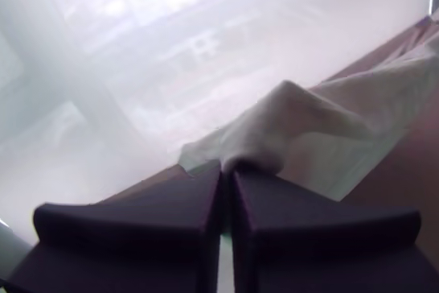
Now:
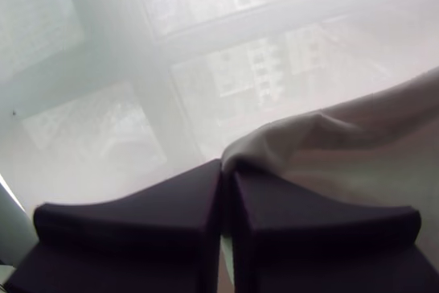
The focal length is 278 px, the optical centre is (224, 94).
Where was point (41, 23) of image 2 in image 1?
out of view
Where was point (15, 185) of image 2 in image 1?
out of view
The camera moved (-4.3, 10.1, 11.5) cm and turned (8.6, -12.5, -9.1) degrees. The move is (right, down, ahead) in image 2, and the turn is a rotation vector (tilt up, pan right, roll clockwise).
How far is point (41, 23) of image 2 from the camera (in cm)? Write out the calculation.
In image 1: out of view, so can't triangulate
Depth ≈ 44.8 cm
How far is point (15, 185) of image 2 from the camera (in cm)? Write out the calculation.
In image 1: out of view, so can't triangulate
Depth ≈ 61.1 cm
